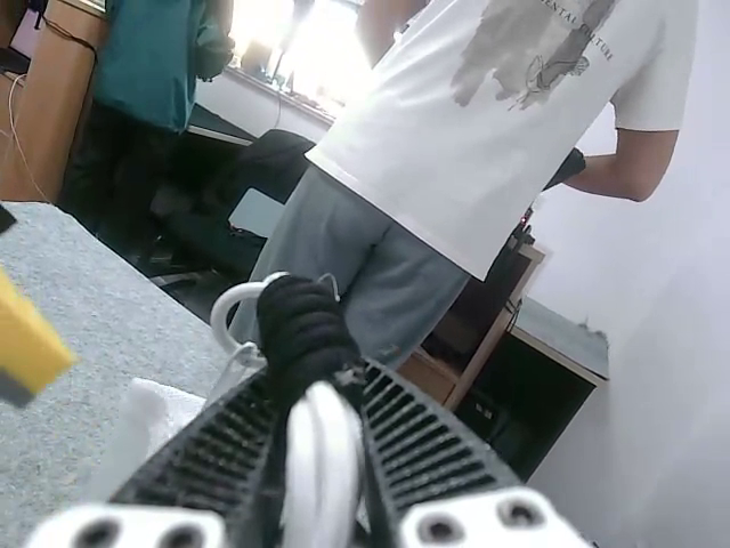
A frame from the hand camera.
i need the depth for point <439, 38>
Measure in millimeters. Around 738 mm
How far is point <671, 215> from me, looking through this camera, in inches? Around 62.7 in
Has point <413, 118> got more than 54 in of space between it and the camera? No
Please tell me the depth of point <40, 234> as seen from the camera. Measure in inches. Around 25.3 in
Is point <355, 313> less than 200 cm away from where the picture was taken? Yes
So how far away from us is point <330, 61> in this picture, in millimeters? Around 2087 mm
